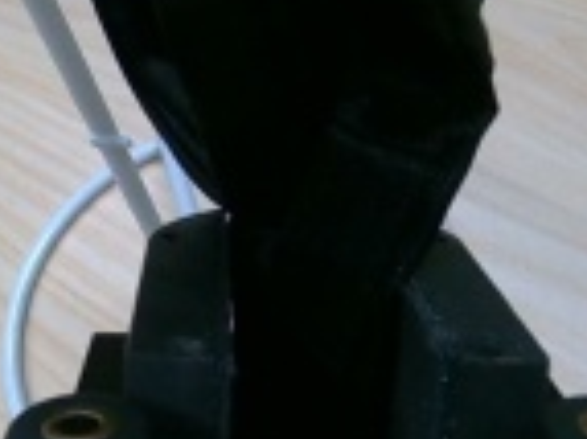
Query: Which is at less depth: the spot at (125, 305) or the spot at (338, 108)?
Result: The spot at (338, 108)
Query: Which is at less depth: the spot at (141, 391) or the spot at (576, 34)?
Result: The spot at (141, 391)
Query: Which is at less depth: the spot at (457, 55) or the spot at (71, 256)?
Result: The spot at (457, 55)
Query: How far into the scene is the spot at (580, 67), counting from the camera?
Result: 11.4 inches
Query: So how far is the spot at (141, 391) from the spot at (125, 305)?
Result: 7.6 inches
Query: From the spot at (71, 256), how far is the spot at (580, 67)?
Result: 6.7 inches
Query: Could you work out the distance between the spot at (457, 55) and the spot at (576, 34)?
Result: 9.1 inches
